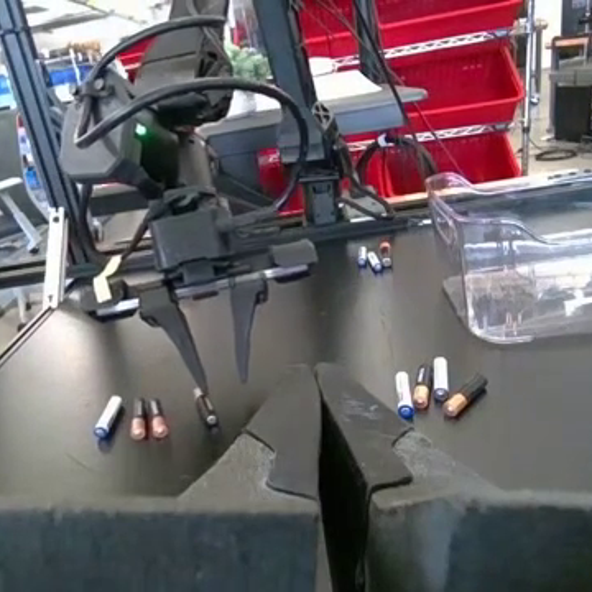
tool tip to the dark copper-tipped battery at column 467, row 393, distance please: about 11.3 in
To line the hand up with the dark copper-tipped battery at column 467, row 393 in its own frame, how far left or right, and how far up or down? right by 5.2 in, down by 5.1 in
